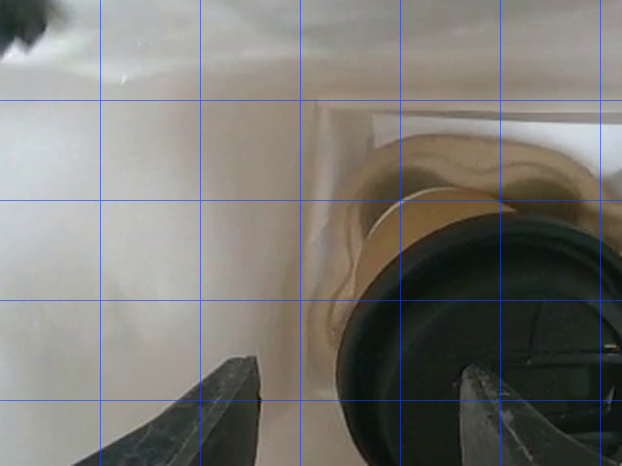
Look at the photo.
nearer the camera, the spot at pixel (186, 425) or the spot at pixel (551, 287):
the spot at pixel (186, 425)
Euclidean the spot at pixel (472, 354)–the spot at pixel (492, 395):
70mm
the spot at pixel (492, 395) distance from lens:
119mm
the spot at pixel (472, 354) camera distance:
188mm
